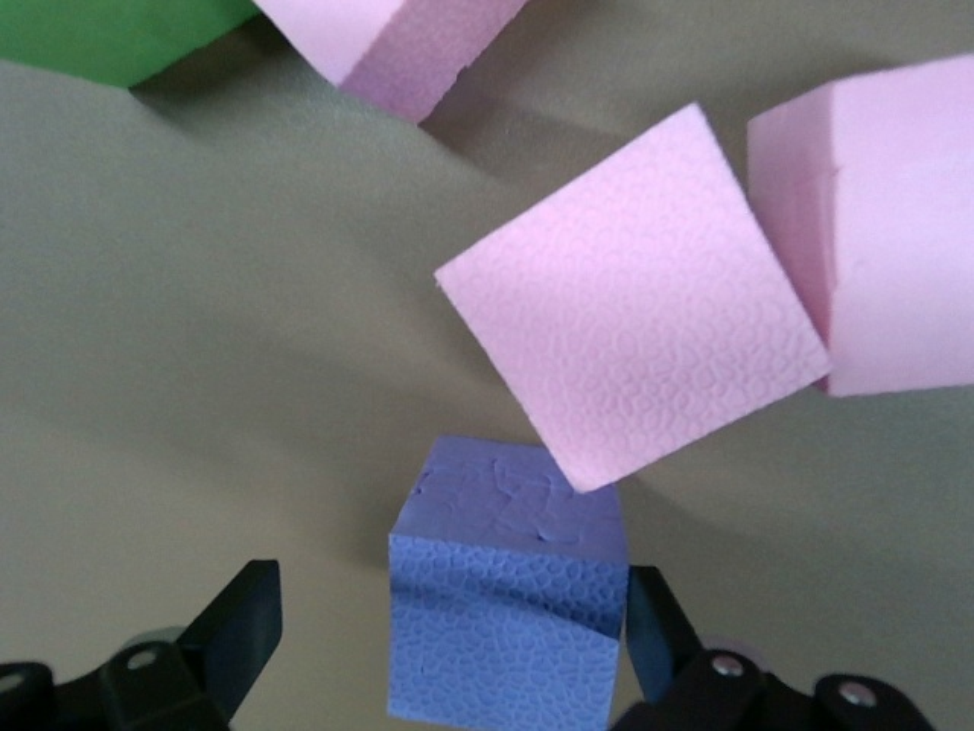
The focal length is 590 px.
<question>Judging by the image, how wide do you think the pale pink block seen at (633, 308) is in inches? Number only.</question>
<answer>2.3</answer>
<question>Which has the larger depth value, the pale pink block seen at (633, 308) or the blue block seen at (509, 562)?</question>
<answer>blue block</answer>
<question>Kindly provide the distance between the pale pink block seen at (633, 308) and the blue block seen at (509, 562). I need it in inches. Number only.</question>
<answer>2.6</answer>
